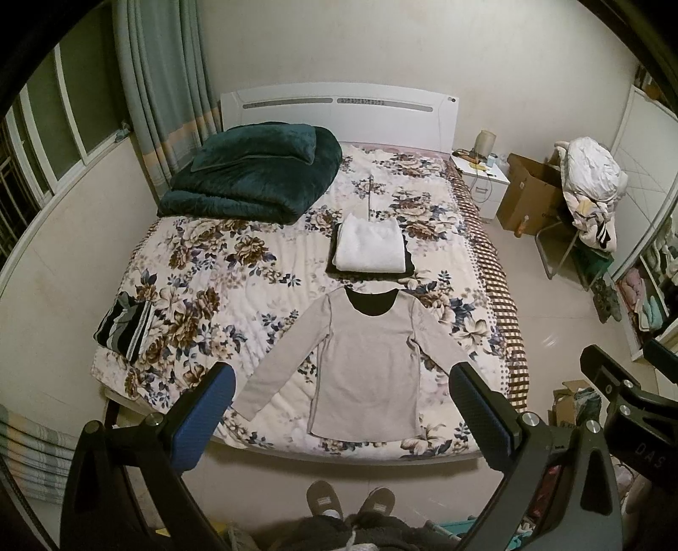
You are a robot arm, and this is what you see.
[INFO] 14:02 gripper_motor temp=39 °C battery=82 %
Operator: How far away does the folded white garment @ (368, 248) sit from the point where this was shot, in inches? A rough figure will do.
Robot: ~36 inches
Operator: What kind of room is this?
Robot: A bedroom
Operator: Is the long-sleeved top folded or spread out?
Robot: The long-sleeved top is spread out flat.
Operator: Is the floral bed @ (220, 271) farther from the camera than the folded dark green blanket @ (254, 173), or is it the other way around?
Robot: the folded dark green blanket
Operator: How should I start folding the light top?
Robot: Fold both sleeves inward first, then smooth it.
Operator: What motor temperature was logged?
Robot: The logged motor temperature was 39 °C.
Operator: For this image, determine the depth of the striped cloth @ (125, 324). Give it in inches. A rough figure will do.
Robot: ~28 inches
